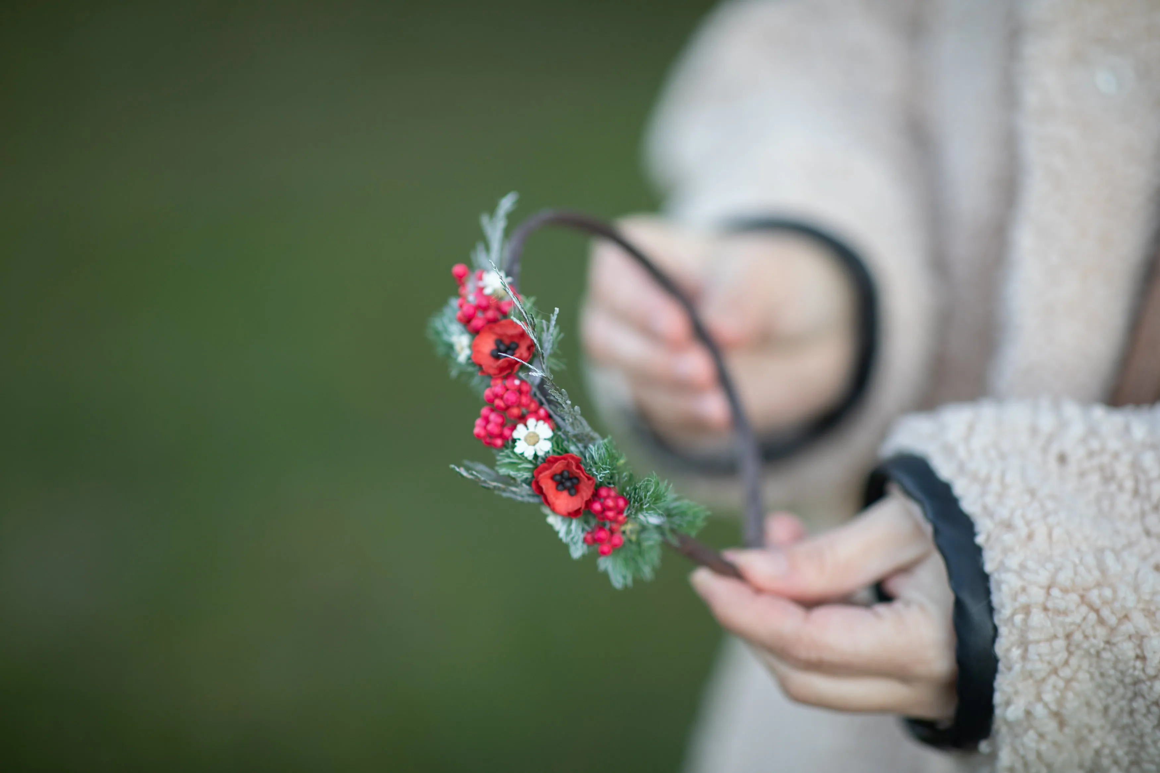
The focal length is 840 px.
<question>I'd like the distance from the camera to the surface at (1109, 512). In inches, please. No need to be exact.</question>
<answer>Maybe 11 inches.</answer>
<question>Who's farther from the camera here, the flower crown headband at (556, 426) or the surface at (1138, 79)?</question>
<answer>It would be the surface at (1138, 79).</answer>
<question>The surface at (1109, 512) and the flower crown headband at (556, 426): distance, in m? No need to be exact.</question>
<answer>The distance is about 0.19 meters.</answer>
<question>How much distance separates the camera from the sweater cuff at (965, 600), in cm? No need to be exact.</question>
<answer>The depth is 27 centimeters.</answer>
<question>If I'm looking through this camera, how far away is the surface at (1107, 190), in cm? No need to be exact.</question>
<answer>Close to 35 centimeters.</answer>
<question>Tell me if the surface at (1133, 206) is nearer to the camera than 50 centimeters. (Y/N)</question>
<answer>Y.</answer>
